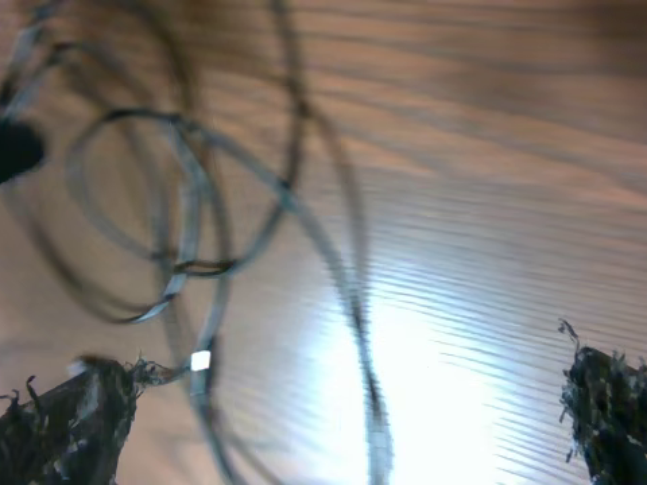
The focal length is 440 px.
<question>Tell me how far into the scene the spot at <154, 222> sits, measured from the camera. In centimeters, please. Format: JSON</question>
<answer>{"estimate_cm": 29.1}</answer>
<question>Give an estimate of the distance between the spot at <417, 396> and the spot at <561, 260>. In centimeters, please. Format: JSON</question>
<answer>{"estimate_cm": 10.2}</answer>
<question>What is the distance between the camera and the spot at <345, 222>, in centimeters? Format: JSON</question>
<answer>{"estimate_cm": 23.4}</answer>
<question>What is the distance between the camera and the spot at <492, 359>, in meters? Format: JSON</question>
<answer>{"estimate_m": 0.213}</answer>
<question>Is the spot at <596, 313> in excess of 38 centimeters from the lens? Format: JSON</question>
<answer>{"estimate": false}</answer>
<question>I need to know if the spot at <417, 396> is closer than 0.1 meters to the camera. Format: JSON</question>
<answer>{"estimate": false}</answer>
